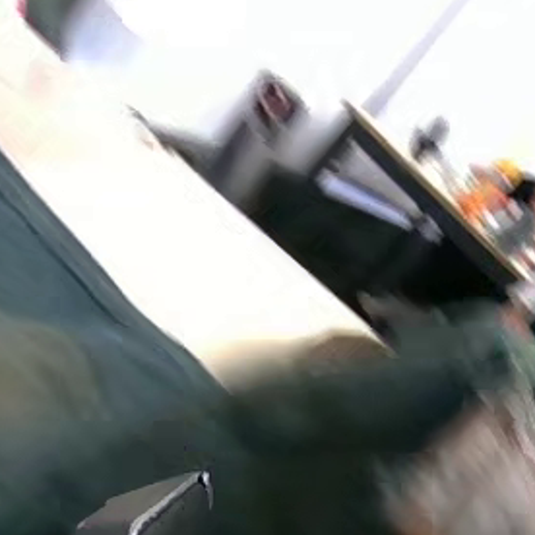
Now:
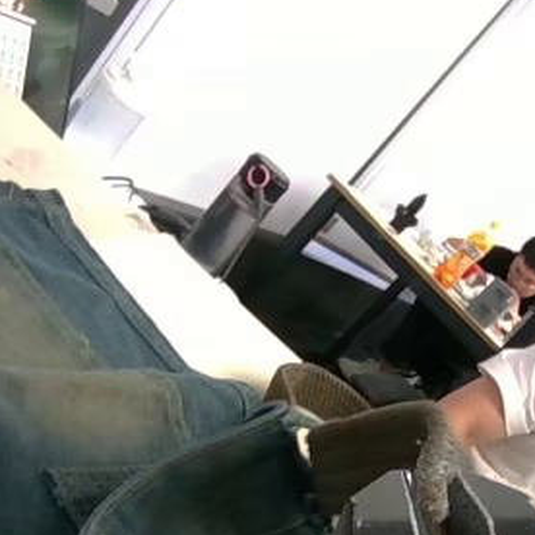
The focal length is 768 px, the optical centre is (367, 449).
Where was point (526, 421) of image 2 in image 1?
out of view
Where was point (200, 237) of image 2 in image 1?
[217, 169]
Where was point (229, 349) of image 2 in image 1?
[248, 275]
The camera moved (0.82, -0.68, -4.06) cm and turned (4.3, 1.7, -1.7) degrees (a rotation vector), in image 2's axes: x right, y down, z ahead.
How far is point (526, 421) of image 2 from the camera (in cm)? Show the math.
In image 1: out of view, so can't triangulate
Depth: about 98.2 cm
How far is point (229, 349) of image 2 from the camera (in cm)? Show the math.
In image 1: (248, 275)
Lens distortion: small
Corrected for the turn = (248, 275) rotated by (-4.3, -1.7, 1.7) degrees = (231, 330)
Disparity in y = 330 - 349 = -19 px
Pixels from centre = 330 - 449 = -119 px
Depth = (focal length * move down - pixels from centre * move ahead) / disparity = (768 * (-0.68) - (-119) * (-4.06)) / (-19) = (-522.24 - 483.14) / (-19) = -1005.38 / (-19) = 52.9 cm
